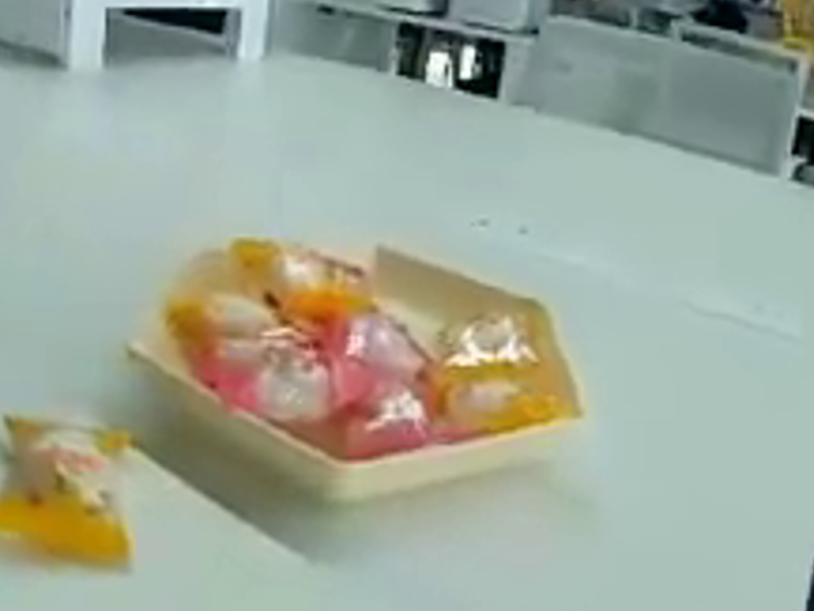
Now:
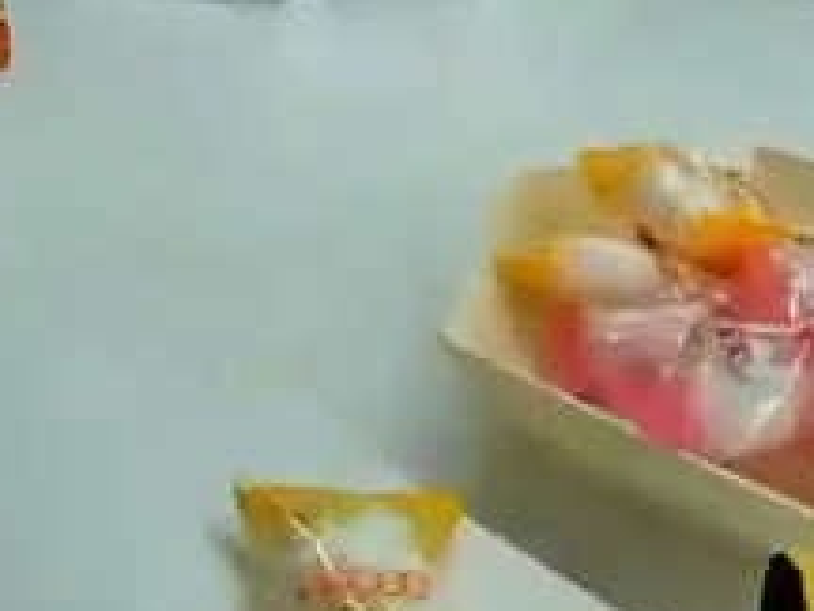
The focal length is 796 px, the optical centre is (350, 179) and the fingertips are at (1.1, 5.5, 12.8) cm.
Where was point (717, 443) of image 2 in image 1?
[268, 410]
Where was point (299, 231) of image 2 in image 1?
[51, 274]
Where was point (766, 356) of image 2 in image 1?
[300, 367]
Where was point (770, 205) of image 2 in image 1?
[367, 286]
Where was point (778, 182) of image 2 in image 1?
[386, 271]
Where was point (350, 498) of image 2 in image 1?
[69, 427]
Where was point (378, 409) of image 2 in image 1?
[92, 387]
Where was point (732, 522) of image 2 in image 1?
[275, 455]
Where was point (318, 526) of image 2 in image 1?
[48, 434]
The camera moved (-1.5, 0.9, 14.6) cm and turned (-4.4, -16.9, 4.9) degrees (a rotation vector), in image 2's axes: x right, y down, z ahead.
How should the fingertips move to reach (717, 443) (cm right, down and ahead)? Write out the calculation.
Same point in image 1: (268, 410)
Lens distortion: too large to triangulate
Estimated depth ≈ 14.6 cm
Right of the camera ≈ 7.6 cm
Down from the camera ≈ 5.5 cm
From the fingertips = (right, down, depth) - fingertips = (7.6, 5.5, 14.6) - (1.1, 5.5, 12.8) = (6.5, 0.0, 1.8) cm
Between the fingers? no
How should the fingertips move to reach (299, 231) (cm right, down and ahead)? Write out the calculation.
Same point in image 1: (51, 274)
Lens distortion: too large to triangulate
Estimated depth ≈ 32.9 cm
Right of the camera = (x - centre x) × depth / focal length = (299 - 350) × 32.9 / 796 = -2.1 cm
Down from the camera = (y - centre y) × depth / focal length = (231 - 179) × 32.9 / 796 = 2.1 cm
From the fingertips = (right, down, depth) - fingertips = (-2.1, 2.1, 32.9) - (1.1, 5.5, 12.8) = (-3.2, -3.4, 20.1) cm
Between the fingers? no
